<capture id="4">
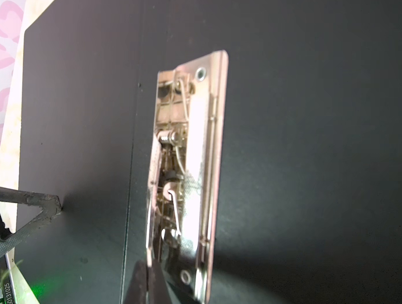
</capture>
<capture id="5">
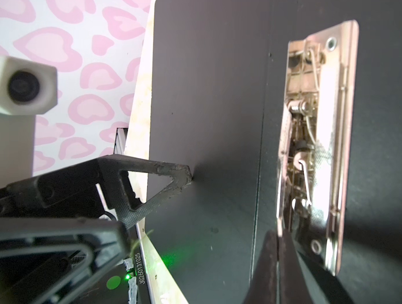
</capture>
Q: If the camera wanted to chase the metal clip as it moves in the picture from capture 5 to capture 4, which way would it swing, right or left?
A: Left.
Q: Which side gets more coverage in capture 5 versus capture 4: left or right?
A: Left.
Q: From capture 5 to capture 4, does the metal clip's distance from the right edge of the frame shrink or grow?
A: Grow.
